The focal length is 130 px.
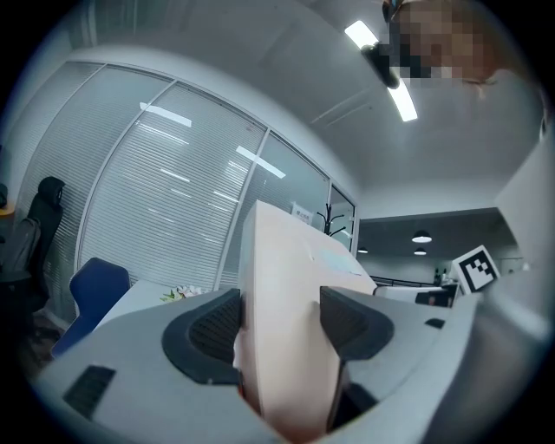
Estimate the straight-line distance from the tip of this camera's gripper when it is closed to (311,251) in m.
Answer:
0.045

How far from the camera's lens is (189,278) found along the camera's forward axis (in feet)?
2.454

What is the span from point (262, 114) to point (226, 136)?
0.541 meters

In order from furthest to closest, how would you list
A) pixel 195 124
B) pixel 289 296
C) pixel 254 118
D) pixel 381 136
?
pixel 381 136, pixel 254 118, pixel 195 124, pixel 289 296

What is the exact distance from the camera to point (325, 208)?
161.4 centimetres

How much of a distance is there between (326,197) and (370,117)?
1736mm

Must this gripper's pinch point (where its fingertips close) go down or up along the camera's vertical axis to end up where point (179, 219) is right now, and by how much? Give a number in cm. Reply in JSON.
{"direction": "up", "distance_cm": 5.9}

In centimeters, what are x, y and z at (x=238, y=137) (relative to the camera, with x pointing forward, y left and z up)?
(101.3, 34.6, 74.1)

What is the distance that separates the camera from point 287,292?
9.3 centimetres

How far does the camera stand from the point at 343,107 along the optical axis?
1461mm

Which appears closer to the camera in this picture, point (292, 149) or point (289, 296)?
point (289, 296)

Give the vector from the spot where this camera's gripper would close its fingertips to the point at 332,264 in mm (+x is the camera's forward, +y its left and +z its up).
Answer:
(30, -55, 2)

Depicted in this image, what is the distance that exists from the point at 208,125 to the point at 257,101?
2.272 feet

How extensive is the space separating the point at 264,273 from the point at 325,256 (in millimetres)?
83

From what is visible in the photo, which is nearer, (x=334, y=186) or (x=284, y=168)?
(x=284, y=168)

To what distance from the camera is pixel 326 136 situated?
5.851ft

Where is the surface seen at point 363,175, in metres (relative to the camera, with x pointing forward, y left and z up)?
(2.367, -1.806, 0.952)

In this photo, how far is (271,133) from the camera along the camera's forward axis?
47.76 inches

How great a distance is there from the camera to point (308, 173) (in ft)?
4.868

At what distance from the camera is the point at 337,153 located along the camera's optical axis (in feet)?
6.279

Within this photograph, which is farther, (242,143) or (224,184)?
(242,143)

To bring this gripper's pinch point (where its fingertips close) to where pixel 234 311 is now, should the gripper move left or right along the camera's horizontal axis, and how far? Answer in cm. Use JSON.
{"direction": "left", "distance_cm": 3.7}

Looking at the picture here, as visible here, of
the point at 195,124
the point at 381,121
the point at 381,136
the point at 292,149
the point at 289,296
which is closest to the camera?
the point at 289,296

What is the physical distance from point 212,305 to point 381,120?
2938 mm

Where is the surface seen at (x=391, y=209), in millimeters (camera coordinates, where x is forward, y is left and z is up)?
(1707, -1838, 183)

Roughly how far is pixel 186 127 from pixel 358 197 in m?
2.696

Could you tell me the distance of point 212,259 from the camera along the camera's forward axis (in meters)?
0.855
